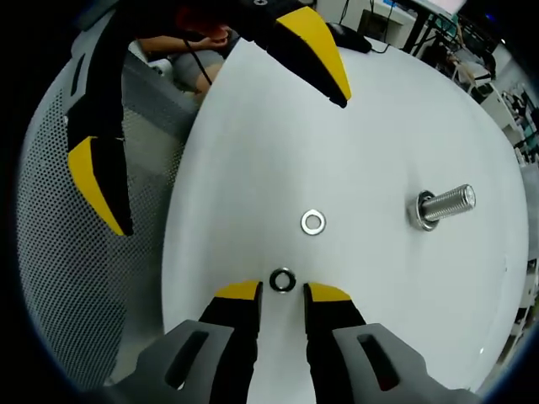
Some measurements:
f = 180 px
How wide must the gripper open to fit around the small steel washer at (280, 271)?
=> The width across the small steel washer at (280, 271) works out to 1.9 cm.
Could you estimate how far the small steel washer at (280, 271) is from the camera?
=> Looking through the camera, the small steel washer at (280, 271) is about 12.5 cm away.
